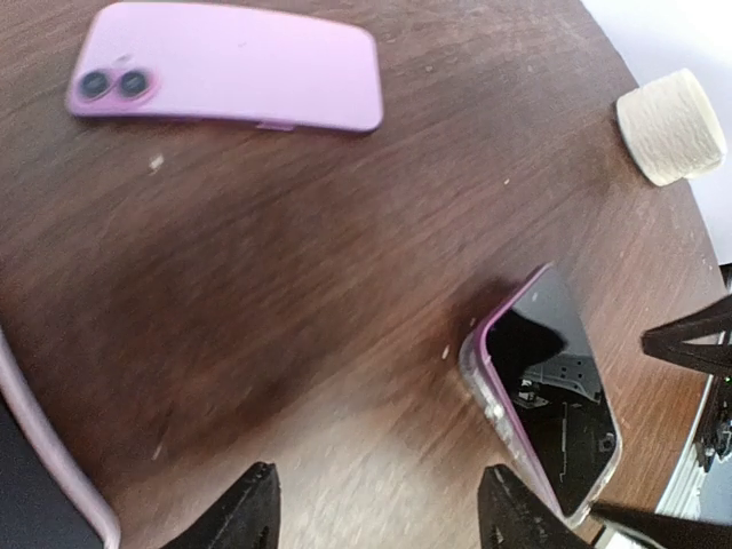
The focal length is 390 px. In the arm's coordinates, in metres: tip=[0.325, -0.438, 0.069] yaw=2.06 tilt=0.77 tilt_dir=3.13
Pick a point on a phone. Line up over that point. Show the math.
Phone: at (176, 60)
Going straight down, the gripper lands at: (320, 448)
Offset right in the image ≈ -0.080 m
Offset up in the image ≈ 0.158 m
Image right, in the arm's axes = (cos(yaw), sin(yaw)) = (cos(2.06), sin(2.06)) = (-0.470, 0.883)
Image up, in the arm's axes = (-sin(yaw), cos(yaw)) = (-0.883, -0.470)
Move = offset right × image right + offset up × image up = -0.080 × (-0.470, 0.883) + 0.158 × (-0.883, -0.470) = (-0.102, -0.145) m
Target = tip + move = (0.325, -0.438) + (-0.102, -0.145) = (0.223, -0.583) m
Distance to move = √((-0.102)² + (-0.145)²) = 0.177 m
Lined up already (within 0.02 m)? 0.177 ≥ 0.02, so no
